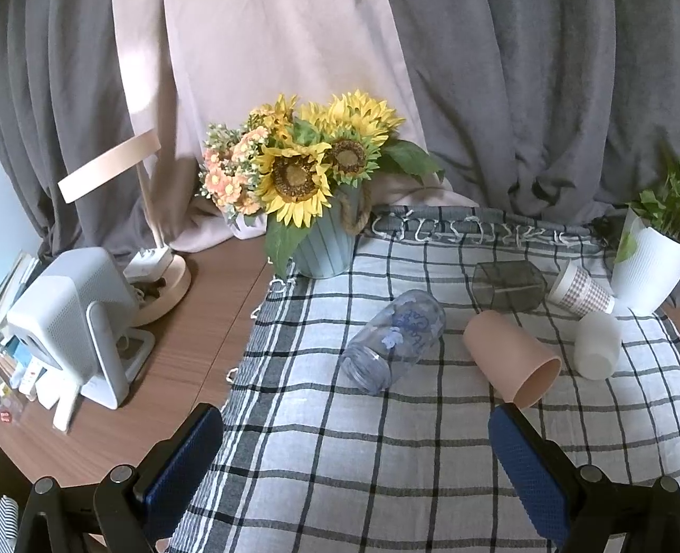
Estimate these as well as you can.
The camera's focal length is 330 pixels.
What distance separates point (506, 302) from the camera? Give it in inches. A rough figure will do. I'd say 16 inches.
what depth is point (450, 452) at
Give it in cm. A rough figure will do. Roughly 27 centimetres.
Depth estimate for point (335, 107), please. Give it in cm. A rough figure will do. 39 centimetres.
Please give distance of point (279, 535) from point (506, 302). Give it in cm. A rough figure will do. Looks like 39 centimetres.
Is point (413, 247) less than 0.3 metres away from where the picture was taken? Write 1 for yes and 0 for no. 0
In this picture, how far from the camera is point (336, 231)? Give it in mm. Its depth is about 455 millimetres.
